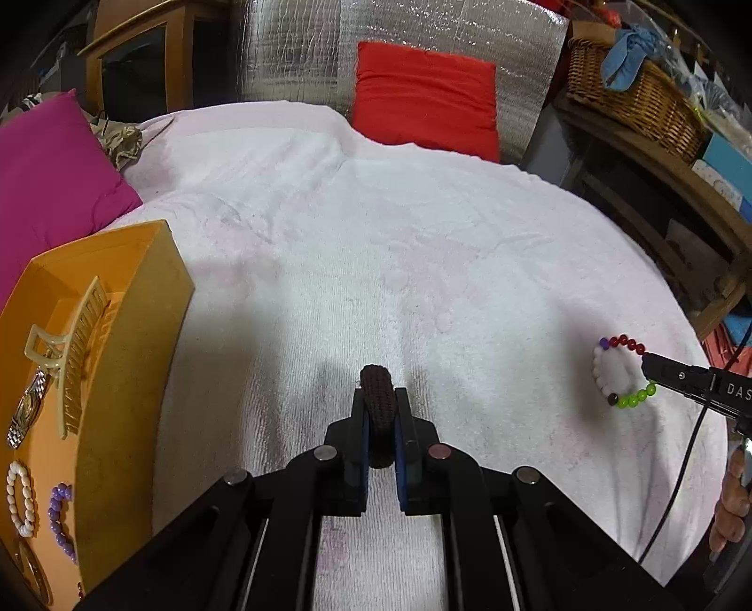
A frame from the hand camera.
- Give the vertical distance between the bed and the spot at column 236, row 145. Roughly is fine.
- About 2 cm
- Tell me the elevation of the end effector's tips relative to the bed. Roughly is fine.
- About 3 cm
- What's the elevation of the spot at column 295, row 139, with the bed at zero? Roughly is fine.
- About 2 cm
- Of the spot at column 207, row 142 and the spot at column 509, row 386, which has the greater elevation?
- The spot at column 207, row 142
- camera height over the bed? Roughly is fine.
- About 15 cm
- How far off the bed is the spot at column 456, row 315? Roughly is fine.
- About 0 cm
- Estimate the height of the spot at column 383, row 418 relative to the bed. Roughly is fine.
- About 5 cm
